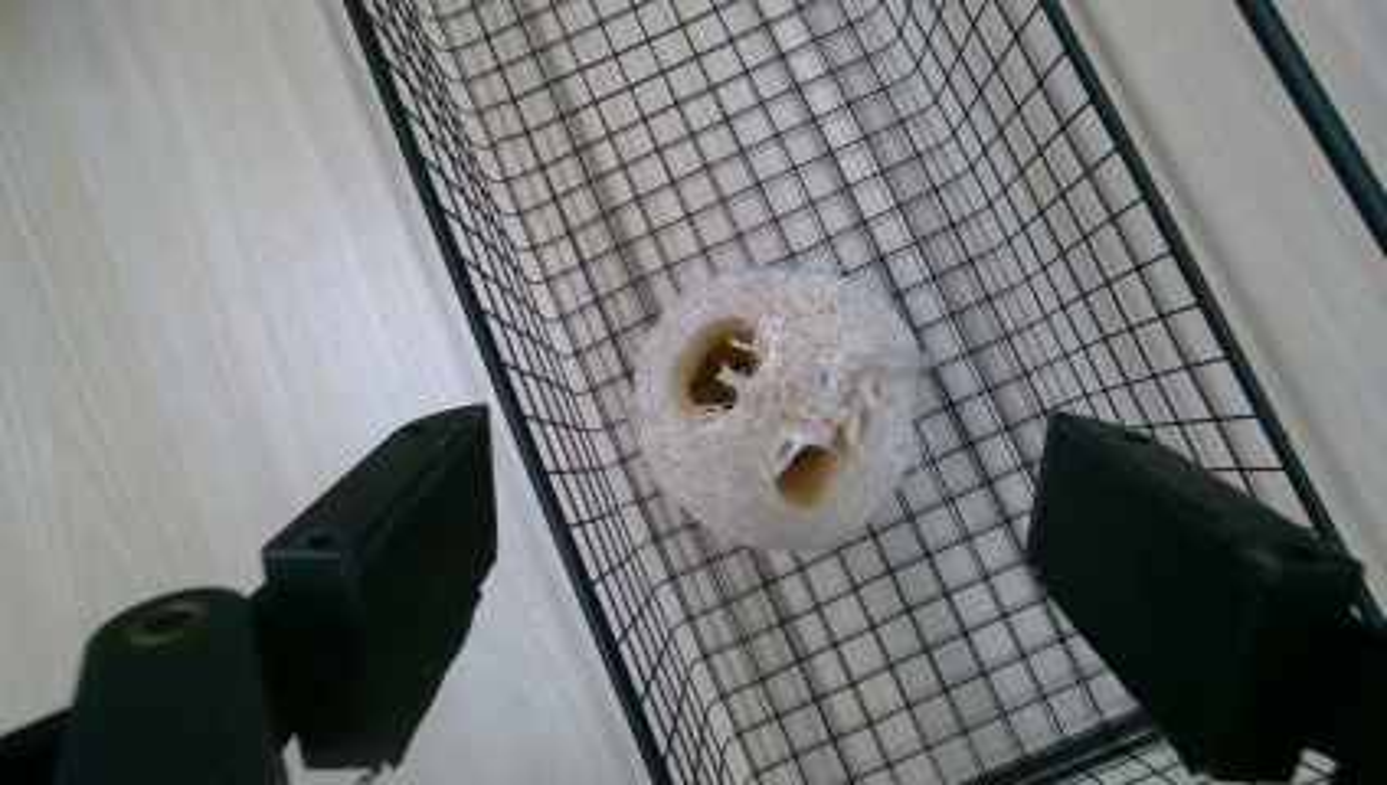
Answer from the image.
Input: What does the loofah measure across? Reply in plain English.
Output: A gripper closing on the loofah needs an opening of about 5.8 centimetres.
